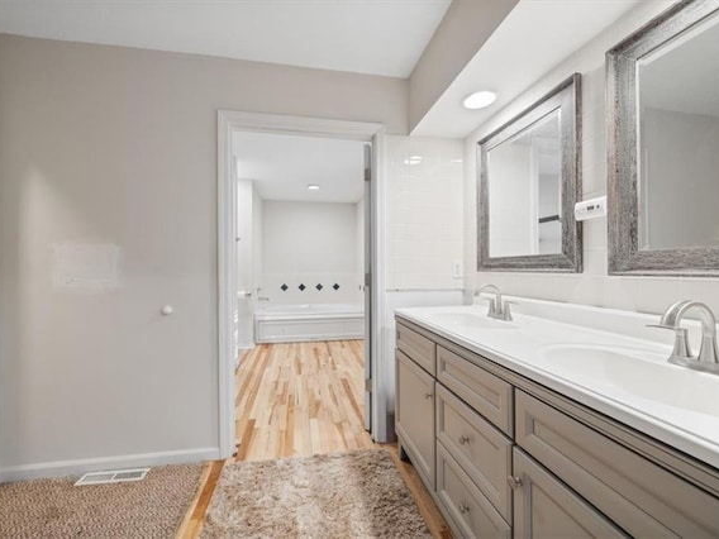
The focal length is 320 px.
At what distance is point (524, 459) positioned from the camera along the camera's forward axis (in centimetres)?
90

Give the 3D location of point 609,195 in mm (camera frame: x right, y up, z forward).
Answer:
(930, 277, 1240)

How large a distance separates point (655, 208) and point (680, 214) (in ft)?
0.25

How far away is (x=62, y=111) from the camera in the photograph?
5.73ft

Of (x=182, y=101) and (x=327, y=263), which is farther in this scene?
(x=327, y=263)

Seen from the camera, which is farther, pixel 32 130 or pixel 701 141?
pixel 32 130

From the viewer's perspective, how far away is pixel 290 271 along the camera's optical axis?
19.0 ft

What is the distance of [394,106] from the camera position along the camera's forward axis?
218 cm

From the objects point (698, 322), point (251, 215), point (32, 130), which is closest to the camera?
point (698, 322)

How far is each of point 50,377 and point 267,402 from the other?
1.48 metres

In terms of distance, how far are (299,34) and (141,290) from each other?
1.70 m

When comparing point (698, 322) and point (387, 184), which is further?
point (387, 184)

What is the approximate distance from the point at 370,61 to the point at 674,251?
1801mm

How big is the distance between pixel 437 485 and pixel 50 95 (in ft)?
9.23

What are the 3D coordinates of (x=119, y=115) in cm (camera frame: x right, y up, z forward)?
(-138, 88, 181)

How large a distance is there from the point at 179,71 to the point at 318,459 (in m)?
2.45

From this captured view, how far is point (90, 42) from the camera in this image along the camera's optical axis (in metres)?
1.77

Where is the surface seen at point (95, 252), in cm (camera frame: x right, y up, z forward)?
(-150, 10, 179)

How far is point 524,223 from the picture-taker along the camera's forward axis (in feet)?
5.70

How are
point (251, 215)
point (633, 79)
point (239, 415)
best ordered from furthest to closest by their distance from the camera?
point (251, 215)
point (239, 415)
point (633, 79)

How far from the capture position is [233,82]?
1.95 meters

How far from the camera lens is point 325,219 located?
19.4 ft

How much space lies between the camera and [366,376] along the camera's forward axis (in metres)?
2.28
